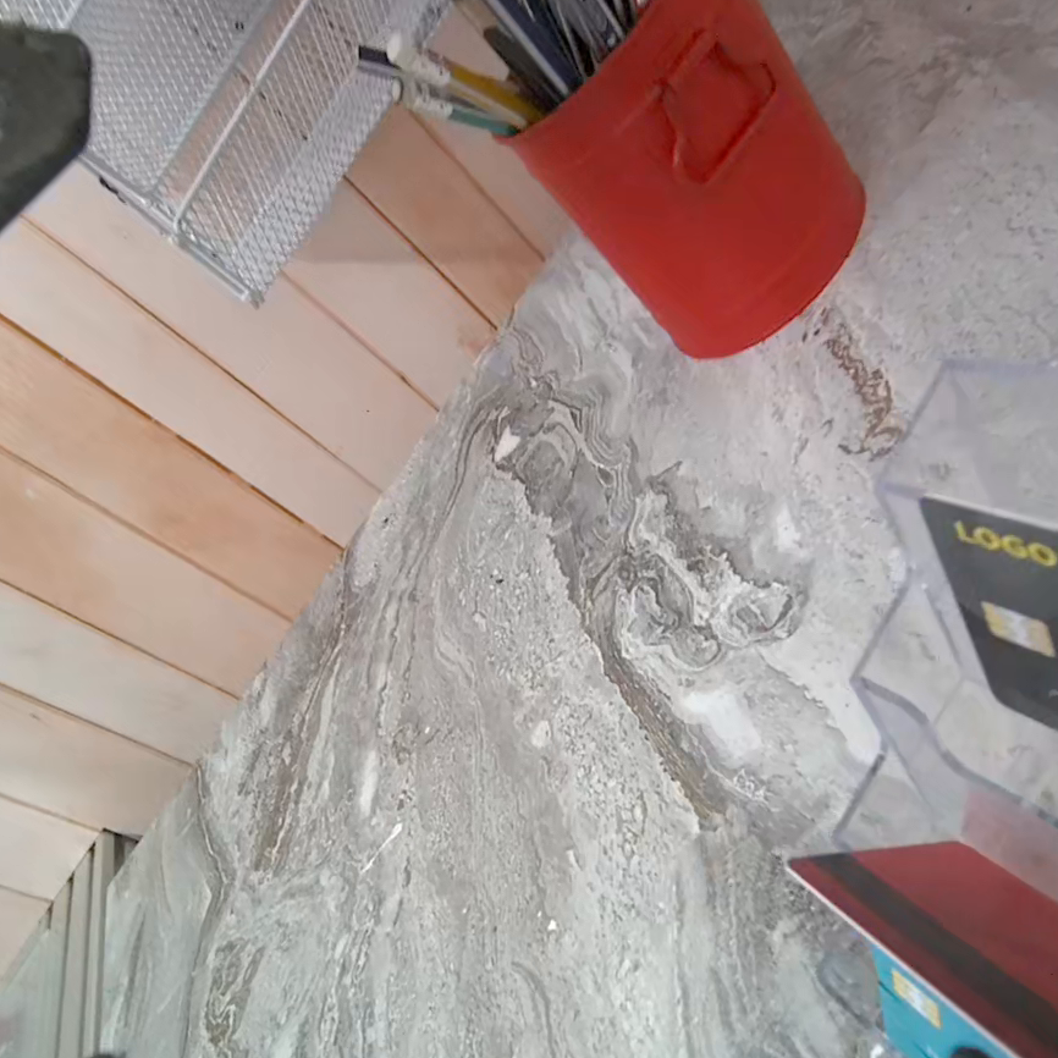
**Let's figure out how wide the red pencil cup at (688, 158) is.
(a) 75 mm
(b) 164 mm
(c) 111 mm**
(c) 111 mm

